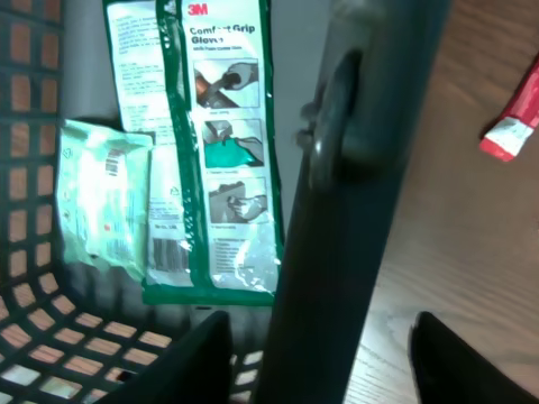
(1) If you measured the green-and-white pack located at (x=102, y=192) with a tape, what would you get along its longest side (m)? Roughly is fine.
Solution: 0.13
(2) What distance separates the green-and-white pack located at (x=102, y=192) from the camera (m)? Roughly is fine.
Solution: 0.31
